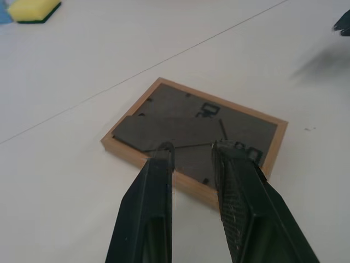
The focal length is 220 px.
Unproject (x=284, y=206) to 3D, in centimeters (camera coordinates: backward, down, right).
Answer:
(-6.2, 2.1, 3.2)

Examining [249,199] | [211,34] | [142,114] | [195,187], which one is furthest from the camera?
[211,34]

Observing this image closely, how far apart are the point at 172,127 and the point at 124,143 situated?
0.051 meters

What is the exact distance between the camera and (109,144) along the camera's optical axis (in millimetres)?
216

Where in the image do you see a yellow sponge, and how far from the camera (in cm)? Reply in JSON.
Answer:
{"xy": [32, 9], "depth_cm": 42.4}

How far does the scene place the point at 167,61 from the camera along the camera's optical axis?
1.088 ft

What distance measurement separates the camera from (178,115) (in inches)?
9.22

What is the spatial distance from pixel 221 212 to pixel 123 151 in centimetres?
14.5

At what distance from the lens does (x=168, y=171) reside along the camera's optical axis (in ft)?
0.244

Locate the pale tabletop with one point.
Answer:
(82, 208)

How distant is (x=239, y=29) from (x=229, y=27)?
0.80 inches

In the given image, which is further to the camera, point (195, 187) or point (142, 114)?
point (142, 114)

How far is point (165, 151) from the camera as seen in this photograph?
0.087 metres

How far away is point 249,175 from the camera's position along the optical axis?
6.9 centimetres

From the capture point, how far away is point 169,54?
0.344 meters

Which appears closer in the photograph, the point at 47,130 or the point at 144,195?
the point at 144,195

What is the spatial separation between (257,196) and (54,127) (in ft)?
0.886

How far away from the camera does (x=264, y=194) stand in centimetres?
6.3

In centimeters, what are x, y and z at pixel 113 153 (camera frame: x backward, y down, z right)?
(-23.1, 2.2, -6.5)
